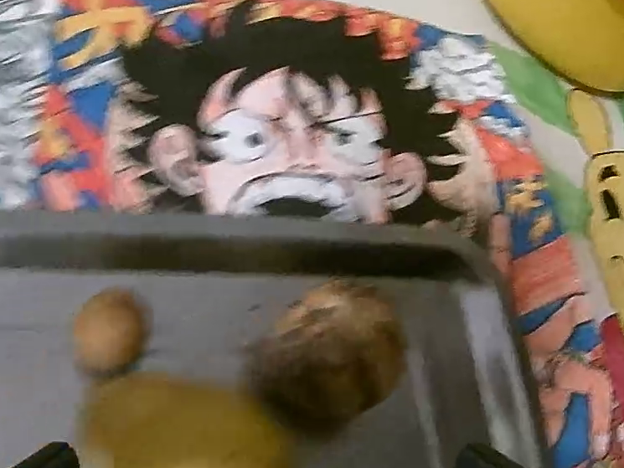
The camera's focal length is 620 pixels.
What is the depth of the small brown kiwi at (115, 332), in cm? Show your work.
Actual size ≈ 2.7 cm
Opposite edges: (73, 336), (150, 330)
Size in pixels = √((150 − 73)² + (336 − 330)²) = 77 px
Depth = focal length × actual size / size in pixels = 620 × 2.7 / 77 = 21.7 cm
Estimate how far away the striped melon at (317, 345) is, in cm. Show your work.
Actual size ≈ 4.5 cm
Opposite edges: (284, 312), (376, 404)
Size in pixels = √((376 − 284)² + (404 − 312)²) = 130 px
Depth = focal length × actual size / size in pixels = 620 × 4.5 / 130 = 21.5 cm
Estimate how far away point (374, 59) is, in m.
0.33
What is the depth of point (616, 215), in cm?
34.9
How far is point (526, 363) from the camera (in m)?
0.26
